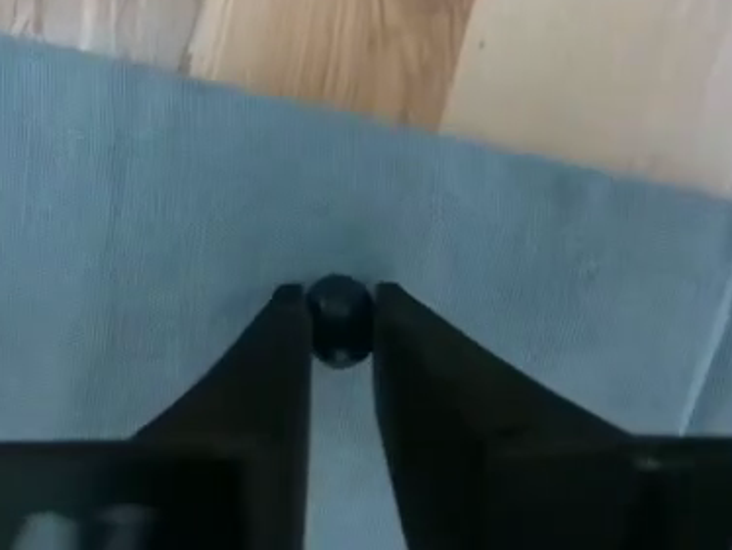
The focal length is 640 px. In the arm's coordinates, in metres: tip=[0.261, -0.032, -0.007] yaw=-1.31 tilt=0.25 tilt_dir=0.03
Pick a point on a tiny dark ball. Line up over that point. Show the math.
Tiny dark ball: pixel (335, 316)
Spot straight below the gripper: (337, 314)
Offset right in the image ≈ -0.001 m
Offset up in the image ≈ 0.001 m
Image right, in the arm's axes = (cos(yaw), sin(yaw)) = (cos(-1.31), sin(-1.31)) = (0.258, -0.966)
Image up, in the arm's axes = (-sin(yaw), cos(yaw)) = (0.966, 0.258)
Move = offset right * image right + offset up * image up = -0.001 * (0.258, -0.966) + 0.001 * (0.966, 0.258) = (0.001, 0.001) m
New position = tip + move = (0.261, -0.032) + (0.001, 0.001) = (0.262, -0.031) m
Distance to move = sqrt(0.001^2 + 0.001^2) = 0.001 m
Lined up before moving (within 0.02 m)? 0.001 < 0.02, so yes
